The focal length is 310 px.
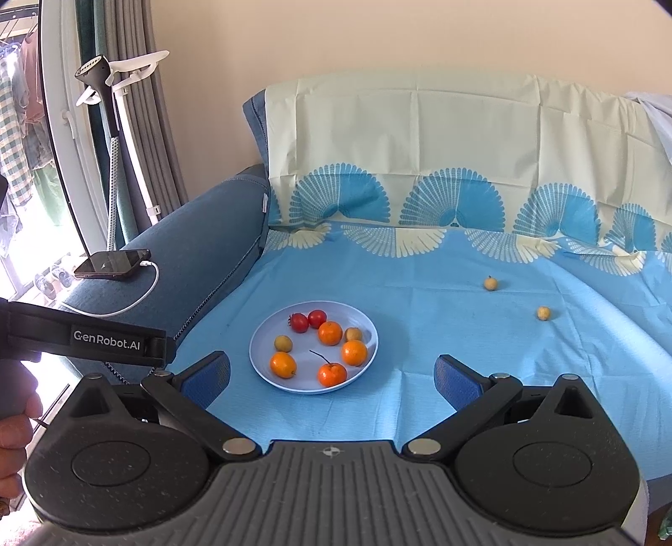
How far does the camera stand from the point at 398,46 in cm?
65.8

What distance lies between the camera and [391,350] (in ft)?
1.54

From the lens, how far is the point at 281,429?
14.58 inches

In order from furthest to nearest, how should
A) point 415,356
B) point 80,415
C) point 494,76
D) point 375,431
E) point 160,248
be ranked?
1. point 494,76
2. point 160,248
3. point 415,356
4. point 375,431
5. point 80,415

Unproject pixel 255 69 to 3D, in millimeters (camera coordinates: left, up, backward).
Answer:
(243, 664, -802)

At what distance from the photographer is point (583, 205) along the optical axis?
59.4 centimetres

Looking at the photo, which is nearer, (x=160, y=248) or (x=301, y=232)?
(x=160, y=248)

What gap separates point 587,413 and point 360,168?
29.25 inches

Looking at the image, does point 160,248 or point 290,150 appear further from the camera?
point 290,150

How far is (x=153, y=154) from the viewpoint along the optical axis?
925 millimetres

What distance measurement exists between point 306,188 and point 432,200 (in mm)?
317

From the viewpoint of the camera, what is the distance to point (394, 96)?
2.139 feet

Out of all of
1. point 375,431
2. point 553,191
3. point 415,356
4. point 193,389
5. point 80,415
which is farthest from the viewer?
point 553,191

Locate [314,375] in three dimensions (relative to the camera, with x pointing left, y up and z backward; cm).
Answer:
(2.6, -13.4, -43.9)

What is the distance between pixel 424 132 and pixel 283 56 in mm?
492

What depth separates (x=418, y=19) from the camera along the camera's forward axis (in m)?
0.60

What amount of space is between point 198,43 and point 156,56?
307 mm

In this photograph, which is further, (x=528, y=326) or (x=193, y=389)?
(x=528, y=326)

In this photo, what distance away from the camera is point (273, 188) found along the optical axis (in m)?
0.80

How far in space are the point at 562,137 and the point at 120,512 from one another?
89.8 centimetres

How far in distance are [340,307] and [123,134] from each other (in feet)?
2.69

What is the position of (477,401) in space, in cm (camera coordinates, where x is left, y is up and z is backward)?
(-3.9, -3.2, -7.4)

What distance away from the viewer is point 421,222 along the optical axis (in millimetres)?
755
